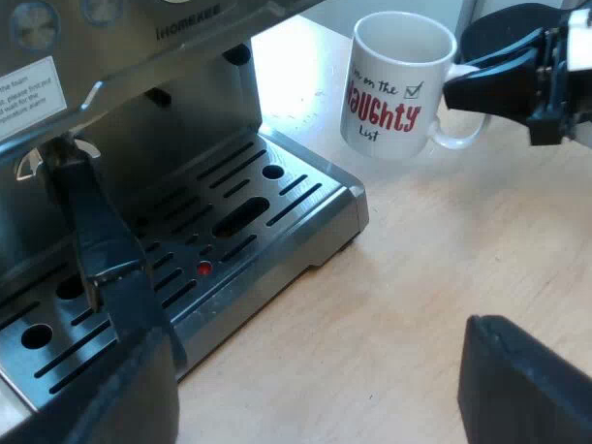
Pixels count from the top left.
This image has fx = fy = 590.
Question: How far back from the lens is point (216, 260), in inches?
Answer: It's roughly 16.9 in from the lens.

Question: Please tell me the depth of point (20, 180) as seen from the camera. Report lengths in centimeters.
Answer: Around 37.6 cm.

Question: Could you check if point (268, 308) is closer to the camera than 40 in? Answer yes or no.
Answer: Yes

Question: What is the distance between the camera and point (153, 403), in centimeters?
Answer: Depth: 10.5 cm.

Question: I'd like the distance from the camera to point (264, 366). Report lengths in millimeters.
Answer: Approximately 429 mm.

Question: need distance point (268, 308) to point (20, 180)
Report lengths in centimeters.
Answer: Just about 20.0 cm.

